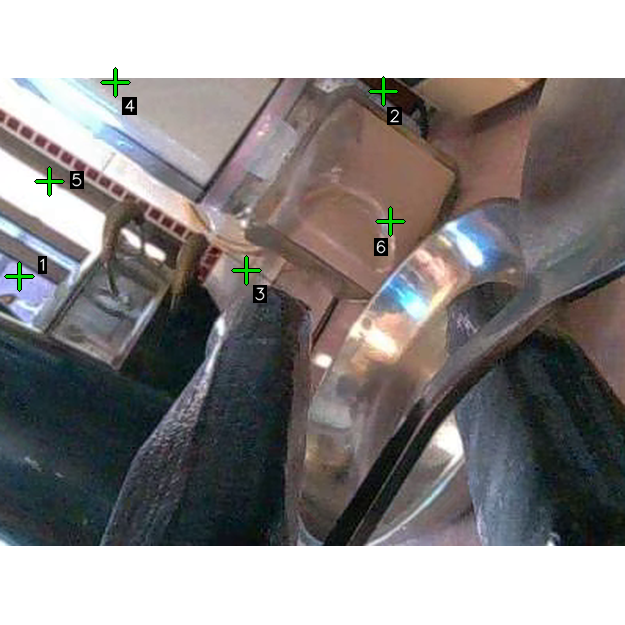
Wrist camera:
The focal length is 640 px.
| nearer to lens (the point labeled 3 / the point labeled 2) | the point labeled 2 |
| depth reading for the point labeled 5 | 86.8 centimetres |
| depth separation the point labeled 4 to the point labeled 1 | 51.5 centimetres |
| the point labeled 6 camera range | 41.5 centimetres |
